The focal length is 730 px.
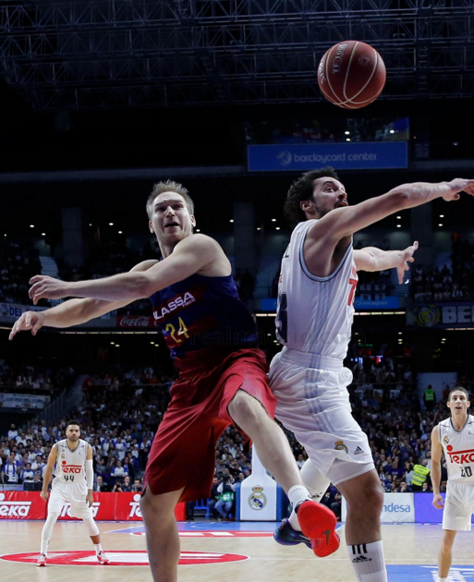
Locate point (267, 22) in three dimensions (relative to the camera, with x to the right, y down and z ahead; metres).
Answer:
(0.95, -8.40, 22.95)

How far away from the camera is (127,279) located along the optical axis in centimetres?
429

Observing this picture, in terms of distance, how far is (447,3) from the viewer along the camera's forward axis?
27734 millimetres

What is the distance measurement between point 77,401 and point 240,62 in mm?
16184

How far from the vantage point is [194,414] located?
181 inches

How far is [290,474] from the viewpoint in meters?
4.04

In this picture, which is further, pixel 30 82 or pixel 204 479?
pixel 30 82

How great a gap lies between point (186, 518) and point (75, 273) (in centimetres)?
1561

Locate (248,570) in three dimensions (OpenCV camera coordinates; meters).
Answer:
(0.15, 3.83, 10.05)

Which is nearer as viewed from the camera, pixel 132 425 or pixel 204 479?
pixel 204 479

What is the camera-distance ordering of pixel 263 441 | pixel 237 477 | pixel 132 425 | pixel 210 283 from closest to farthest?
pixel 263 441, pixel 210 283, pixel 237 477, pixel 132 425

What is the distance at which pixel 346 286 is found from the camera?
15.8ft

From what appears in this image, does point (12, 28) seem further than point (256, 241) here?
No

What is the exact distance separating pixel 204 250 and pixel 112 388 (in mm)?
27244

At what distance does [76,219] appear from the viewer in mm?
34781

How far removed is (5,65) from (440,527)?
20.4 meters

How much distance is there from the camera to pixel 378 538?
4207 millimetres

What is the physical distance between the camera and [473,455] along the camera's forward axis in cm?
903

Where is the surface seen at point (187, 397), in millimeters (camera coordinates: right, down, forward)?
(-325, 695, 4777)

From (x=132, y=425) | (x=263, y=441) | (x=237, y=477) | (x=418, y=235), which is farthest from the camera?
(x=418, y=235)

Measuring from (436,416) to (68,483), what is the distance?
15766 millimetres

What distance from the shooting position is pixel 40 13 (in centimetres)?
2602

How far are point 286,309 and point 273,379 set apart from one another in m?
0.47
